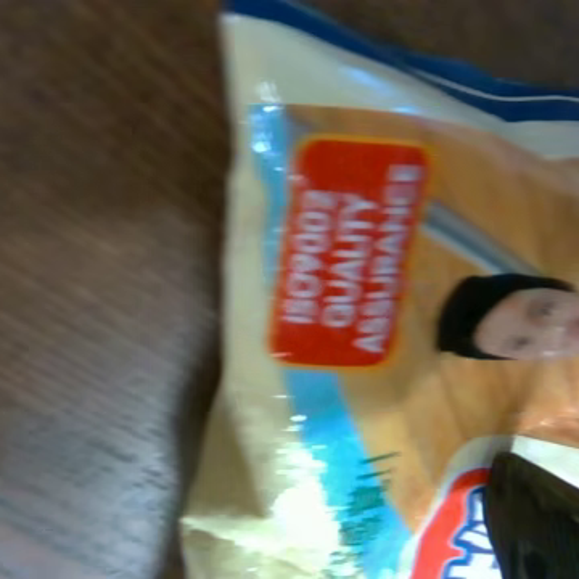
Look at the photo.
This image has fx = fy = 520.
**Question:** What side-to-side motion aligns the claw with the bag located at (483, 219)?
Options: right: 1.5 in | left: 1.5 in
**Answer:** right: 1.5 in

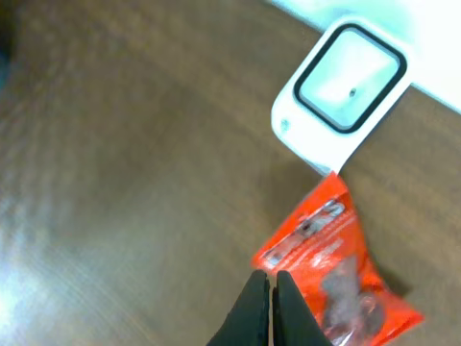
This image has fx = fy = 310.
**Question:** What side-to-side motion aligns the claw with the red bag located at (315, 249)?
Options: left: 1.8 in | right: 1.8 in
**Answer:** right: 1.8 in

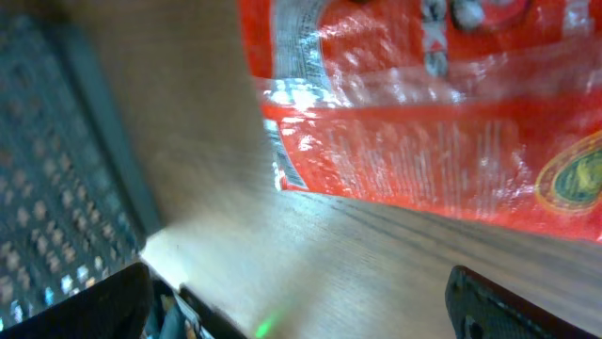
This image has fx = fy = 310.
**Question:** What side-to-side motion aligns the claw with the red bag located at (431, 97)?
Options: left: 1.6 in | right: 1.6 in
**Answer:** right: 1.6 in

